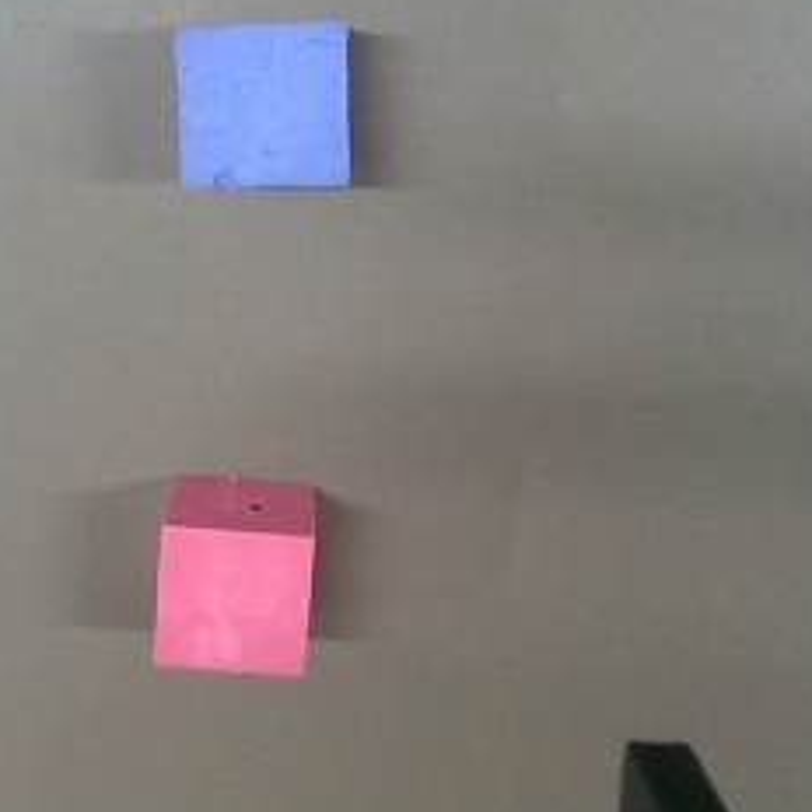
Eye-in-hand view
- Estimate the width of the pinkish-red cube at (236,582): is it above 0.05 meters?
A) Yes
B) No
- A
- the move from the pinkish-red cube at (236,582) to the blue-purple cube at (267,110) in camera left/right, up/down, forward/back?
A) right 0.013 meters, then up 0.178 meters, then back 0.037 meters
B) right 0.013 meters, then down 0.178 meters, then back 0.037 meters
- A
